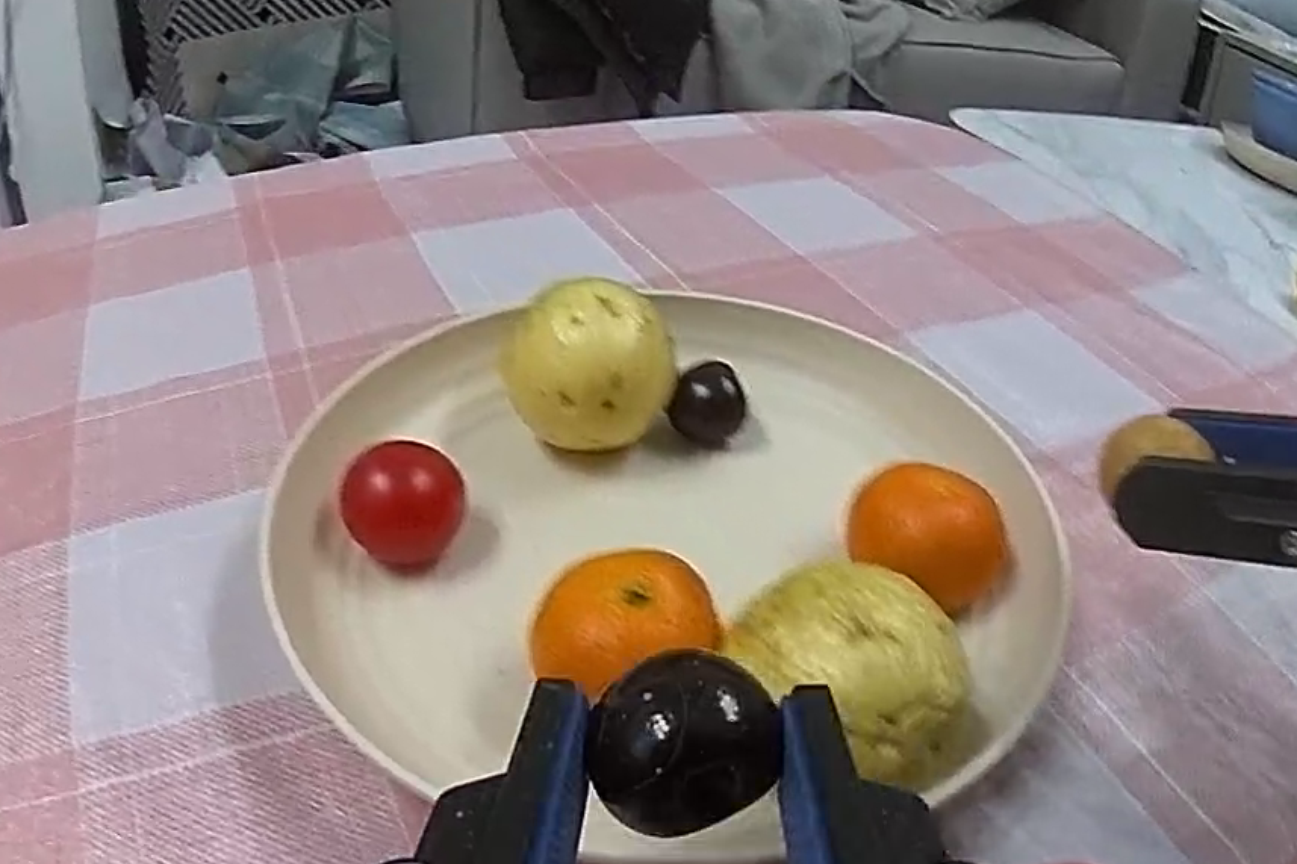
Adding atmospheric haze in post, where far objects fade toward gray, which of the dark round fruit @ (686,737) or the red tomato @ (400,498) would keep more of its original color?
the dark round fruit
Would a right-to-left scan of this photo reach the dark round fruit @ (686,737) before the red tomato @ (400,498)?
yes
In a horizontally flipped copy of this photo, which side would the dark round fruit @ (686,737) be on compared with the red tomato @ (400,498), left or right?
left
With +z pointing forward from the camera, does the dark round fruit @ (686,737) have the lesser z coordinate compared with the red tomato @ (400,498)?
yes
